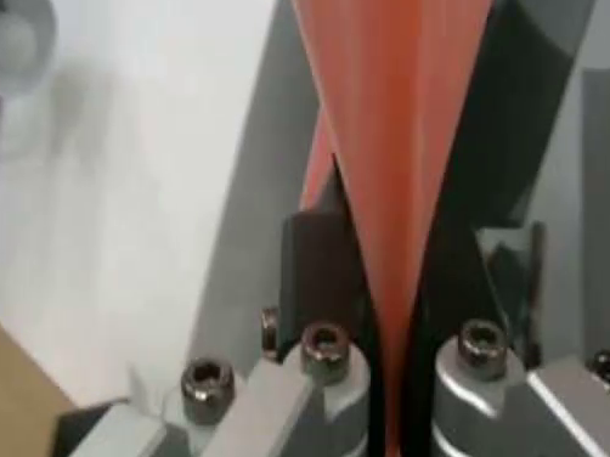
Let me know whether the point at (184, 18) is farther from the camera than 180 cm. True or false?
false
For this photo, is the point at (480, 106) or the point at (518, 252) closer to the camera?
Pretty sure it's the point at (480, 106).
What distance separates the point at (184, 18) from the point at (518, 252)? No need to be exact.
roughly 191 cm
